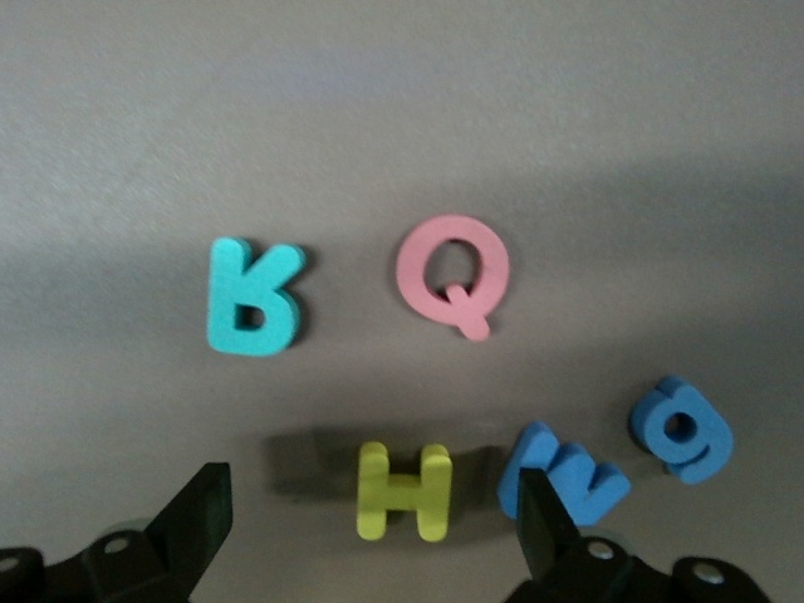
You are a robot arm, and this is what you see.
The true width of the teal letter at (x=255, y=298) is 2.4 centimeters.
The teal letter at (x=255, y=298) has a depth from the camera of 13.9 centimeters.
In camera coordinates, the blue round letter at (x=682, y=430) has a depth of 15.5 centimeters.
